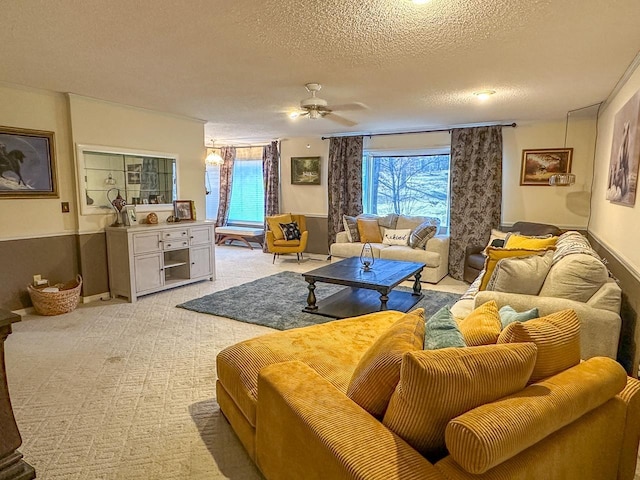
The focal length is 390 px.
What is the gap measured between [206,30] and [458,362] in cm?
234

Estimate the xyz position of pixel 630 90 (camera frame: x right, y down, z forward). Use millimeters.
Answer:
(2422, -1166, 3053)

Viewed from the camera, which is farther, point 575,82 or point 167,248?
point 167,248

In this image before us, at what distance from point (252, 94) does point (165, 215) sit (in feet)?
7.19

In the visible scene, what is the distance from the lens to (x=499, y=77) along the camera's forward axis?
3307mm

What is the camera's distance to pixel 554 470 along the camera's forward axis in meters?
1.22

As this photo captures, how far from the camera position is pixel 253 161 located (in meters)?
8.38

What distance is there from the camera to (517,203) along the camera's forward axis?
5742 mm

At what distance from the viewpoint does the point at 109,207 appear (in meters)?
4.62

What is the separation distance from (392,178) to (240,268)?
301 centimetres

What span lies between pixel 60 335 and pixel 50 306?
0.61 meters

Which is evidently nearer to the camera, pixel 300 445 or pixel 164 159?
pixel 300 445

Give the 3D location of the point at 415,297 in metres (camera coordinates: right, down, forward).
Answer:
(1.14, 0.69, 4.67)

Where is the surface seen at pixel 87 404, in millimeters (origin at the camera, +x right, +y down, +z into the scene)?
(-1438, 1017, 2420)

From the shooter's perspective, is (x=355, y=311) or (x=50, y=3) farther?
(x=355, y=311)

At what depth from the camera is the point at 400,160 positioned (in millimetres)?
6680

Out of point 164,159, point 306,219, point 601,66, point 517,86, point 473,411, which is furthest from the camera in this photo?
point 306,219

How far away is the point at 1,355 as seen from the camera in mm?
1627

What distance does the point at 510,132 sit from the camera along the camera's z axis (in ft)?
18.5

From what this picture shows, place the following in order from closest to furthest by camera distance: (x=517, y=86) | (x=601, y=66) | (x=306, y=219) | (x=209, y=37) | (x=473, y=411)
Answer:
(x=473, y=411) < (x=209, y=37) < (x=601, y=66) < (x=517, y=86) < (x=306, y=219)

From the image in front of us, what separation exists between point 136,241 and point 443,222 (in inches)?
180

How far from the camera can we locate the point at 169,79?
345 cm

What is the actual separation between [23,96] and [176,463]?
3.83m
